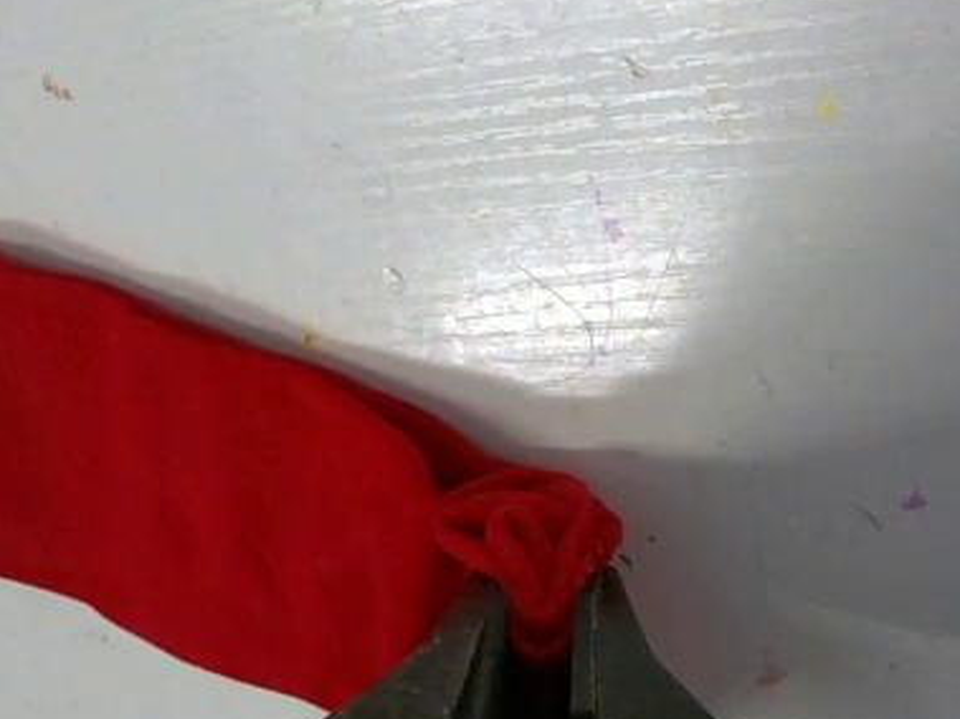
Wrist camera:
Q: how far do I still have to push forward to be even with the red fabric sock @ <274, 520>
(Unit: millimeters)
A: 26mm
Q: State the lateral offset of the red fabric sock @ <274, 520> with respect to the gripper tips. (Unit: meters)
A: left: 0.051m
